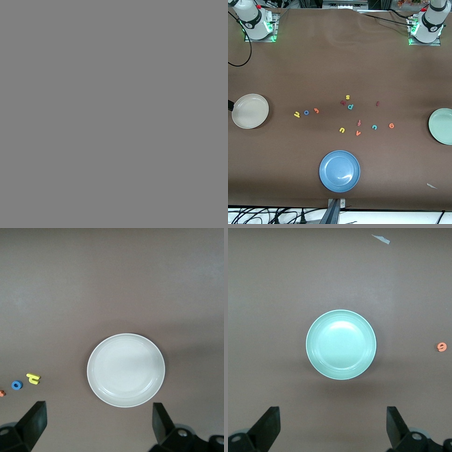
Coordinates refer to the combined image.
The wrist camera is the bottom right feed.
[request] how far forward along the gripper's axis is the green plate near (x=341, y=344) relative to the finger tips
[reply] Estimated 36.7 centimetres.
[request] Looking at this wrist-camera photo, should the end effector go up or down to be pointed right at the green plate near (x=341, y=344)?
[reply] Nudge it up.
